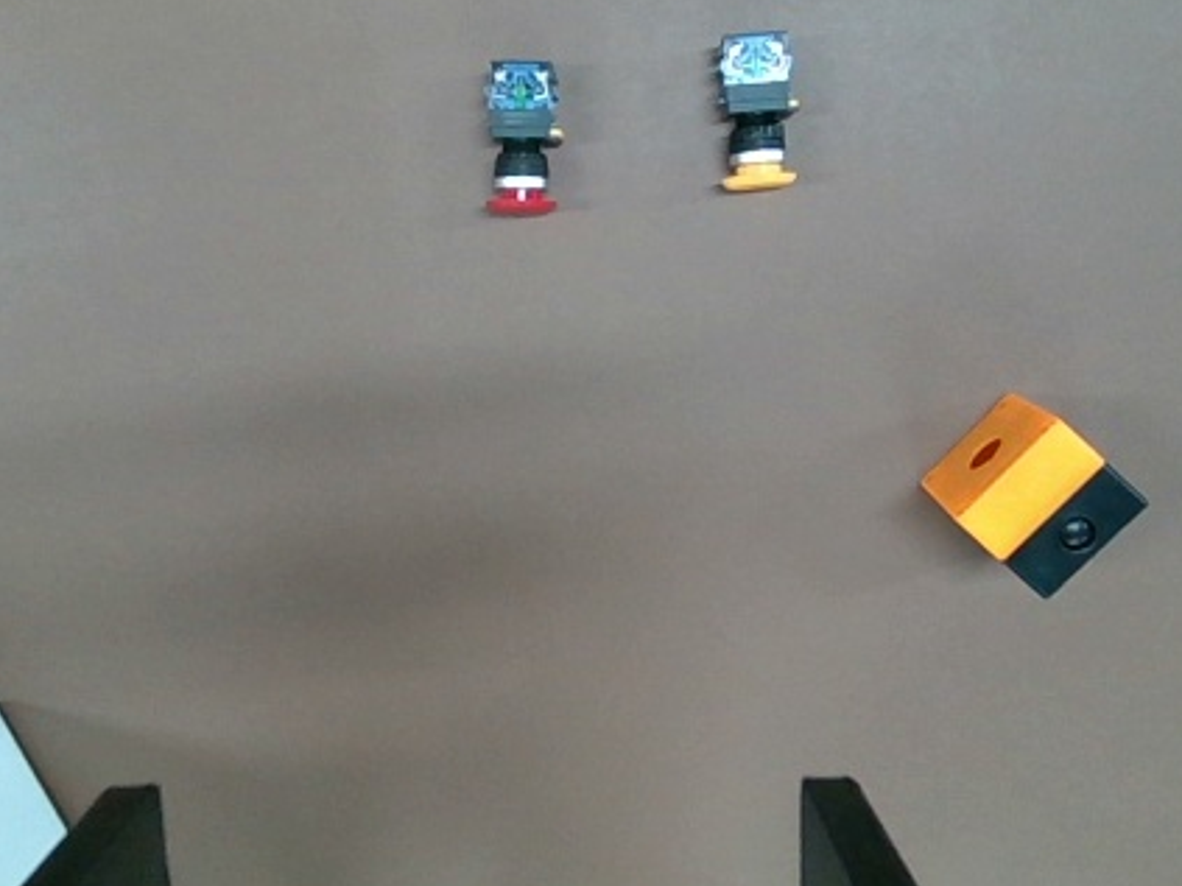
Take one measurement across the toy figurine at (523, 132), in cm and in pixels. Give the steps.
Physical span ≈ 8.0 cm
Edge pixels: (523, 60), (523, 213)
Span in the image = 213 − 60 = 153 px
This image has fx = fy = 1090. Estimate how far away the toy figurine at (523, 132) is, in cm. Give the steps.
Depth = focal length × physical span / span in the image = 1090 × 8.0 / 153 = 57.0 cm
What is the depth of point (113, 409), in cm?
64.6
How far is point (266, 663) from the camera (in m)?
0.673
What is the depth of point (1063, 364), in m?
0.599
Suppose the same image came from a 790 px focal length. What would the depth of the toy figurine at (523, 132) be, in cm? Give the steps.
Depth = focal length × physical span / span in the image = 790 × 8.0 / 153 = 41.3 cm
